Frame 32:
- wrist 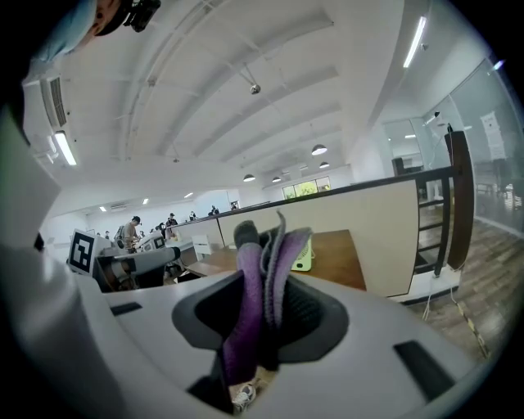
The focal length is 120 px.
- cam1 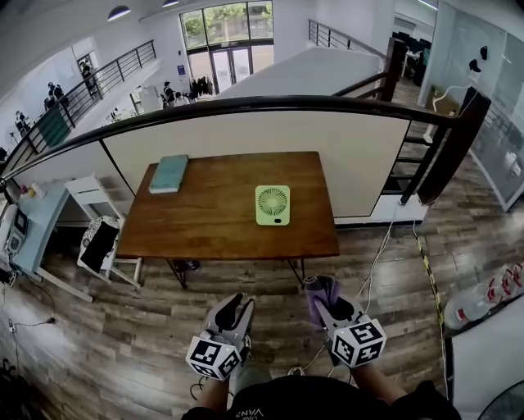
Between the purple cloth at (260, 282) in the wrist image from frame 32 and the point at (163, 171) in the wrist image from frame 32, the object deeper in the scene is the point at (163, 171) in the wrist image from frame 32.
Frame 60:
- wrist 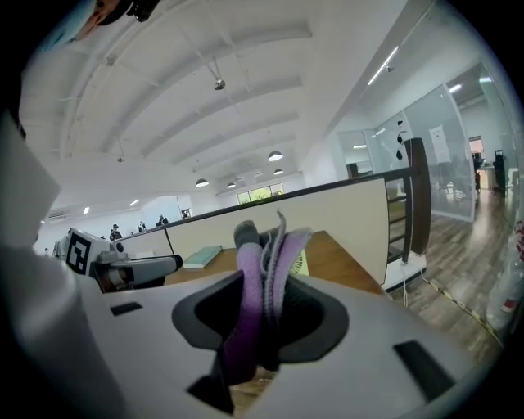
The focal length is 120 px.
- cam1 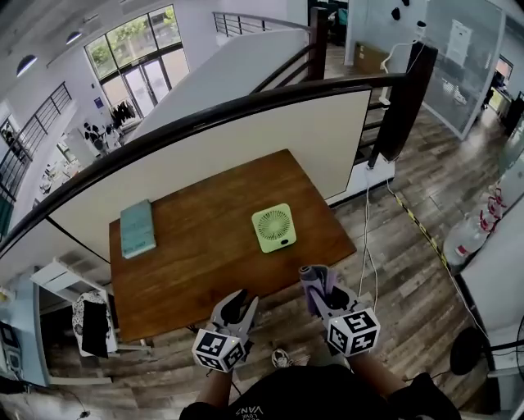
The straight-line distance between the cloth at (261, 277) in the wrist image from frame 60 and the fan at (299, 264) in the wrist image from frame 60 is 1 foot.
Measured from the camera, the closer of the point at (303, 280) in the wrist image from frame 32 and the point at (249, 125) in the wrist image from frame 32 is the point at (303, 280) in the wrist image from frame 32.
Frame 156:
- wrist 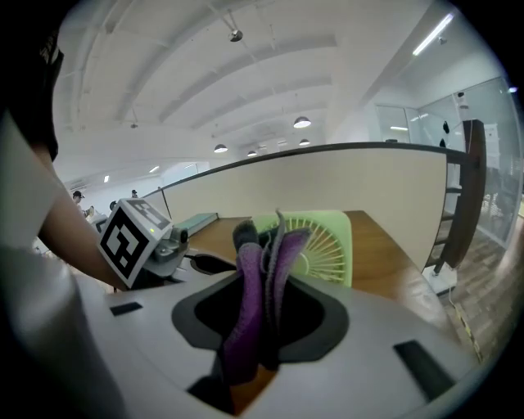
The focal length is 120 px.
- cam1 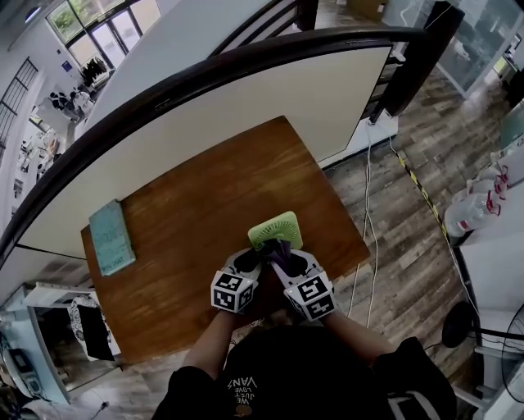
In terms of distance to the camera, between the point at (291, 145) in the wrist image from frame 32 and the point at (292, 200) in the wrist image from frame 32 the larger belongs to the point at (291, 145) in the wrist image from frame 32.
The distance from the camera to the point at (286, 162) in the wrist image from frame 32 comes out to 20 feet.
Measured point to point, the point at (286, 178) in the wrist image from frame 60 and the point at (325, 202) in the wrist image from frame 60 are 19 feet apart.
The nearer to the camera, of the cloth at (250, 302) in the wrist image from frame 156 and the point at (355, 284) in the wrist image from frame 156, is the cloth at (250, 302) in the wrist image from frame 156.
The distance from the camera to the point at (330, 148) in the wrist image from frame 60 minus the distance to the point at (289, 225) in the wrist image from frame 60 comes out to 7 feet.
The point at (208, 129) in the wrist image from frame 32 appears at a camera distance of 11 feet.
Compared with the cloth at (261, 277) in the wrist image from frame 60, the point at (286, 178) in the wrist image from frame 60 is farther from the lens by 20 feet.
